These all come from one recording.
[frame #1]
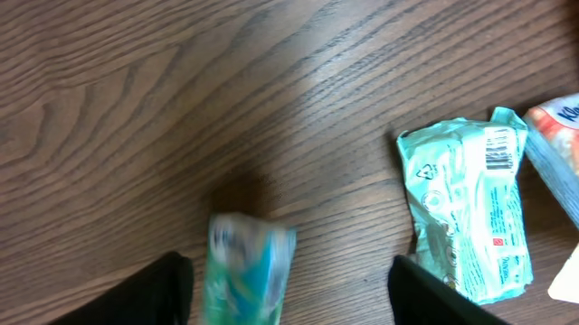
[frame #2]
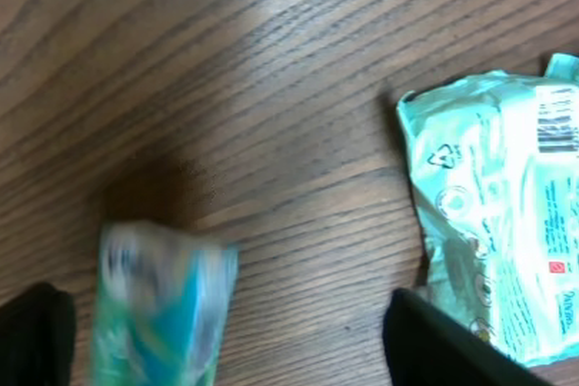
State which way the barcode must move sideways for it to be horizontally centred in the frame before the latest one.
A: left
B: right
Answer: A: left
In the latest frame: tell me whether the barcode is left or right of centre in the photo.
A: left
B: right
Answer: B: right
